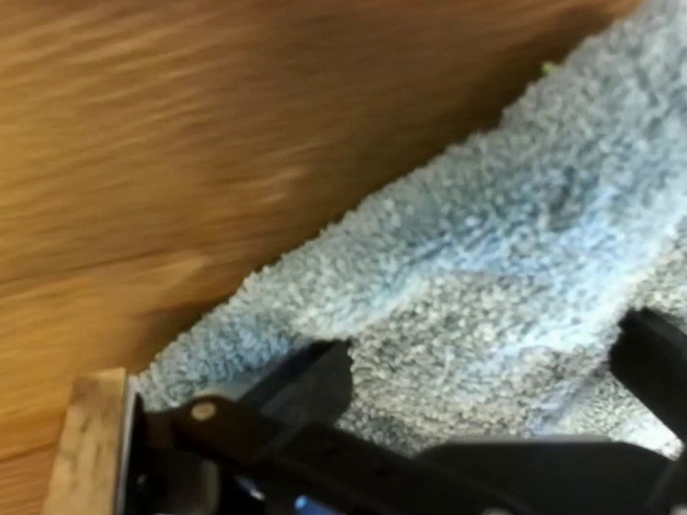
The straight-line distance between the spot at x=257, y=113 and the towel seen at x=554, y=186 is 6 cm.
Comparing the spot at x=443, y=396 with the towel seen at x=554, y=186, the nearer to the camera is the towel seen at x=554, y=186.
The camera's distance to the spot at x=257, y=159 comes out to 11 cm.
The spot at x=257, y=113 is at a depth of 11 cm.
The spot at x=15, y=35 lies at roughly 9 cm from the camera.
The camera's distance to the spot at x=45, y=100 comes out to 10 cm.
Straight-line distance, the spot at x=194, y=244 to the spot at x=15, y=35: 5 cm.
